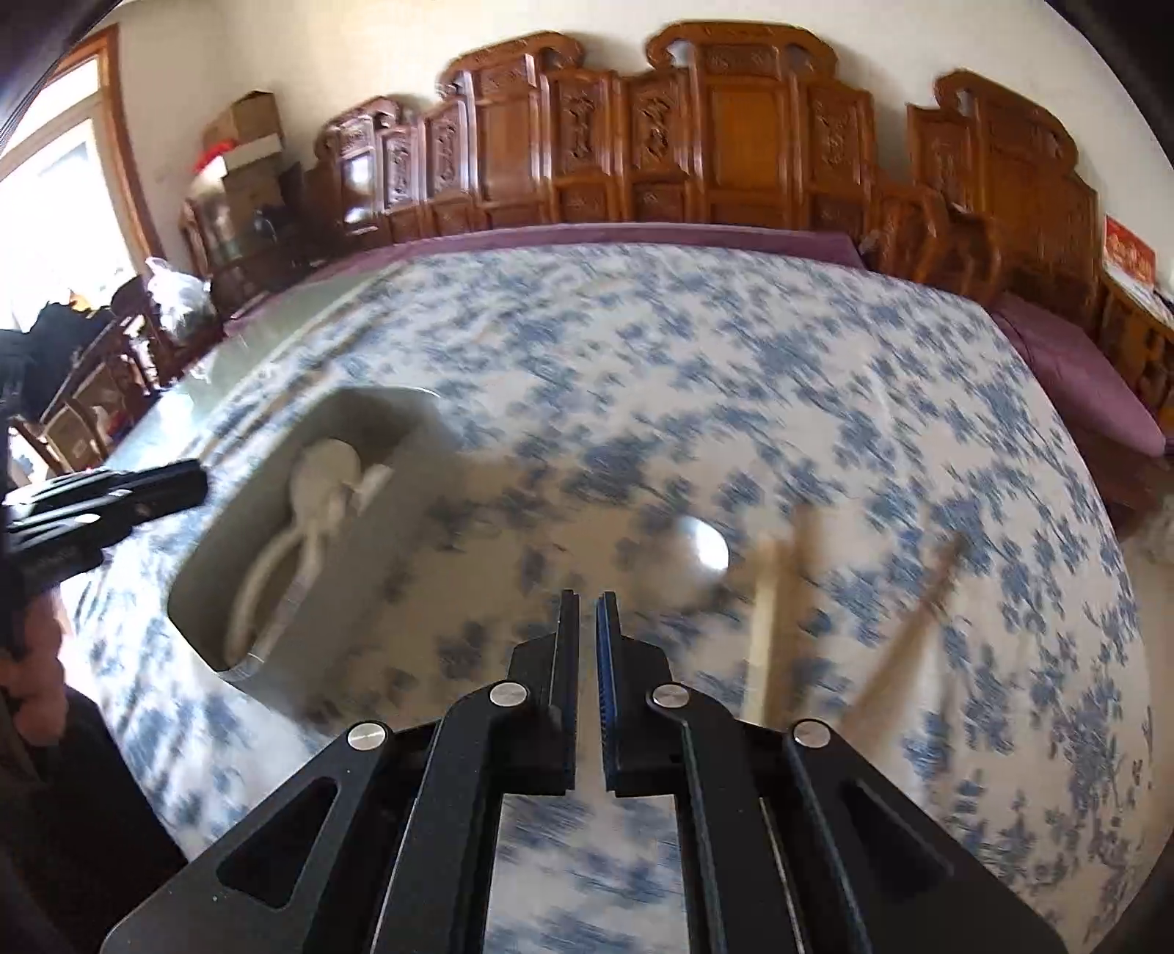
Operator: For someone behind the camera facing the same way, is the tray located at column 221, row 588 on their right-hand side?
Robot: no
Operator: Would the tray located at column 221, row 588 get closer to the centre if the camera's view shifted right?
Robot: no
